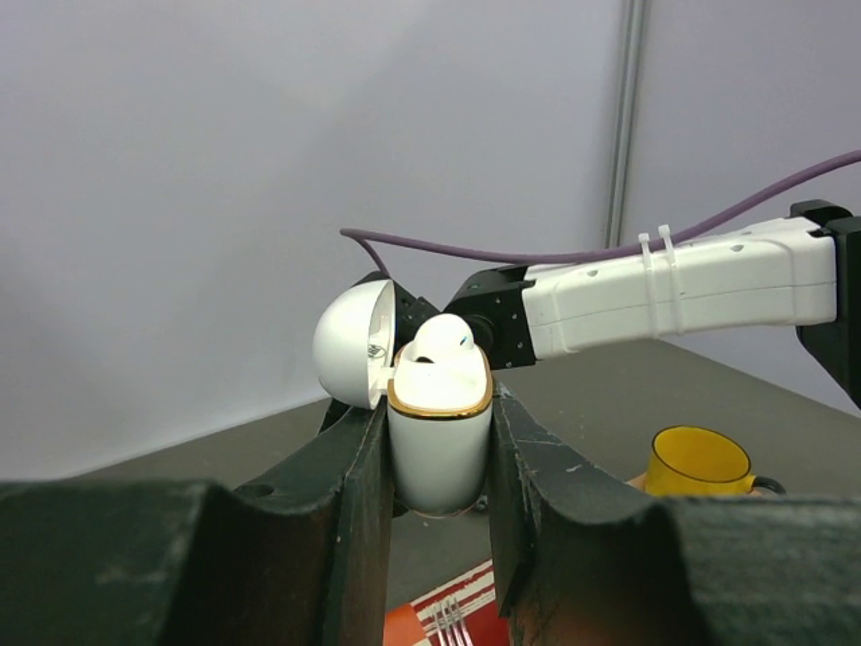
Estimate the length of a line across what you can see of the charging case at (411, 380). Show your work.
Real span: about 5.3 cm
Edge pixels: (350, 290), (482, 484)
Span in pixels = sqrt((482 - 350)^2 + (484 - 290)^2) = 235 px
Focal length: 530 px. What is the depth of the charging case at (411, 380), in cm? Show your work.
Distance from the camera = focal length * real span / span in pixels = 530 * 5.3 / 235 = 12.0 cm
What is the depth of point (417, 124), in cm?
77.0
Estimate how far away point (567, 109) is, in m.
0.912
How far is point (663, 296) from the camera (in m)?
0.325
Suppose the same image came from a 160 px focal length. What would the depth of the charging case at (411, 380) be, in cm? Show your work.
Distance from the camera = focal length * real span / span in pixels = 160 * 5.3 / 235 = 3.6 cm
